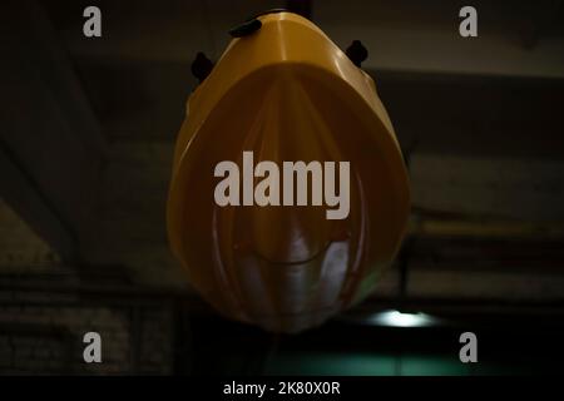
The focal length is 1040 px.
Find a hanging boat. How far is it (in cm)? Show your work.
Pixel: (282, 128)
Edge pixels: (285, 331), (287, 13)
Span in the image = √((287 - 285)² + (331 - 13)²) = 318 px
Real span ≈ 95.0 cm
Depth = focal length × real span / span in the image = 1040 × 95.0 / 318 = 310.7 cm
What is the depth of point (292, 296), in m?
3.339
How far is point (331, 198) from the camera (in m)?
3.151
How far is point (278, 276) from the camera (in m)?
3.247
